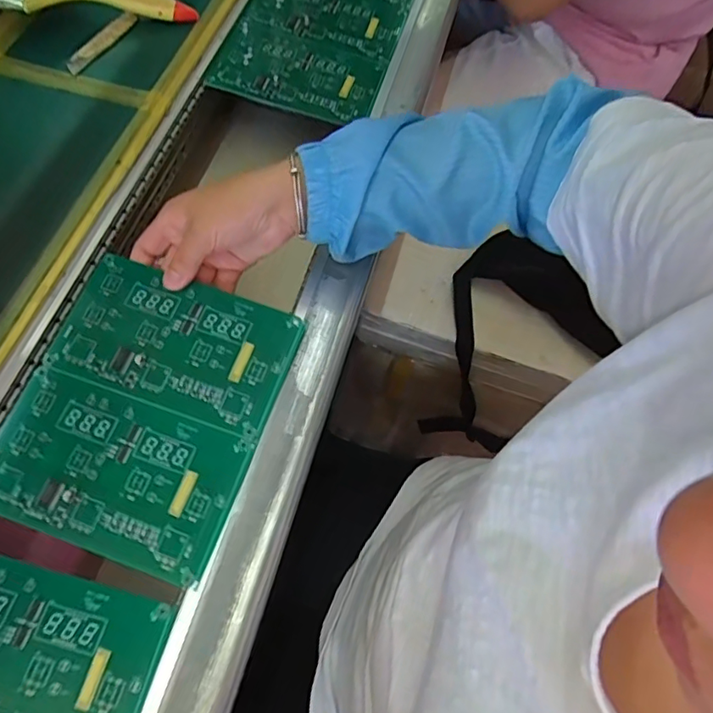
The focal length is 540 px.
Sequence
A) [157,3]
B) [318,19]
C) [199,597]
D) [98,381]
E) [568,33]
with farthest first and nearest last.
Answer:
1. [568,33]
2. [318,19]
3. [157,3]
4. [98,381]
5. [199,597]

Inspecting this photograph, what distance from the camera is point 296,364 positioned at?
1.352ft

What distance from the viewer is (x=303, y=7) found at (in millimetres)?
684

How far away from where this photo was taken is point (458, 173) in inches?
15.98

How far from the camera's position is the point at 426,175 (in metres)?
0.41

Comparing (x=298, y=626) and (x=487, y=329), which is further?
(x=487, y=329)

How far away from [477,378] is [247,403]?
45.7cm

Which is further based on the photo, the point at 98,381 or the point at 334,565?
the point at 334,565

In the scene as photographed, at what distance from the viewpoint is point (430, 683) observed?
0.30 m

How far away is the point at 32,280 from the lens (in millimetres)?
417

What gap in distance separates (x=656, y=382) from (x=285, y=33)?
0.59 m

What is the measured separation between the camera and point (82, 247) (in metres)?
0.45

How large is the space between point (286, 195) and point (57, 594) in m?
0.31

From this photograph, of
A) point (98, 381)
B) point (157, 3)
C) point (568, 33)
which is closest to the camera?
point (98, 381)

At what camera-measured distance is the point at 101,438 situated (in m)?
0.37

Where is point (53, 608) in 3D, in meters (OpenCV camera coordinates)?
(-0.189, 0.157, 0.323)

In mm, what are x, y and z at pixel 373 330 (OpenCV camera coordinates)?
(22, -36, 745)

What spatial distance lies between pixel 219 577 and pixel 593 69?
1189mm

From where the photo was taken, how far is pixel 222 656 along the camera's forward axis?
1.045ft

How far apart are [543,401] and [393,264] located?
286 millimetres

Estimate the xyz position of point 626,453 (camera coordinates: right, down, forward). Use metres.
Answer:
(0.136, 0.050, 0.277)

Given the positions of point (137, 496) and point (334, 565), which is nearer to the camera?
point (137, 496)

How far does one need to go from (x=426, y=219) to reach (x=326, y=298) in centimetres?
10.2
